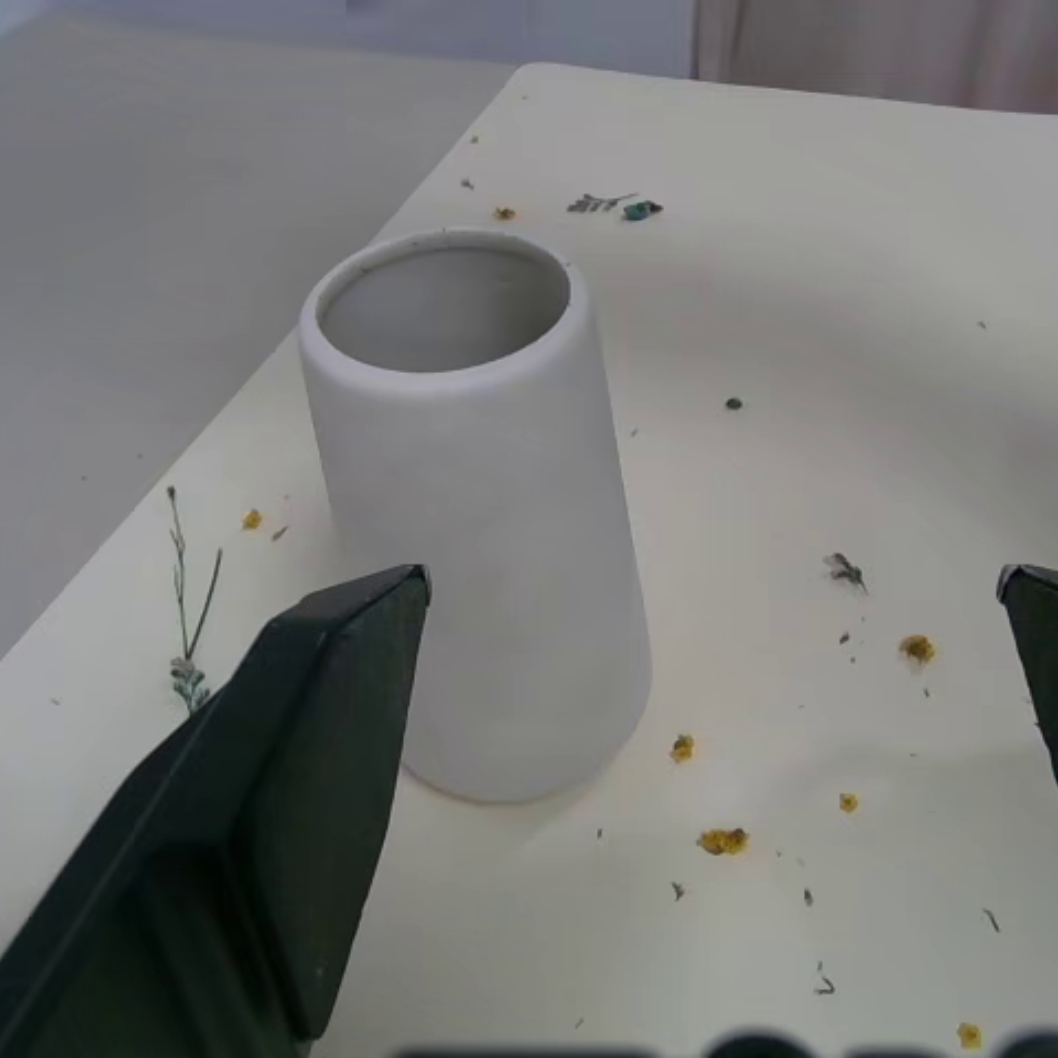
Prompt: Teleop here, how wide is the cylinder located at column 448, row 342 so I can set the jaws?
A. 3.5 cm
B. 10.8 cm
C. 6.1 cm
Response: C.

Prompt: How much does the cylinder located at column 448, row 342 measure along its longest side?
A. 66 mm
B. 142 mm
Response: B.

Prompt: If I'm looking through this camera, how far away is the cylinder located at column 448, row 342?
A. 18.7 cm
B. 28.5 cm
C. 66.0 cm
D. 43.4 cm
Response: A.

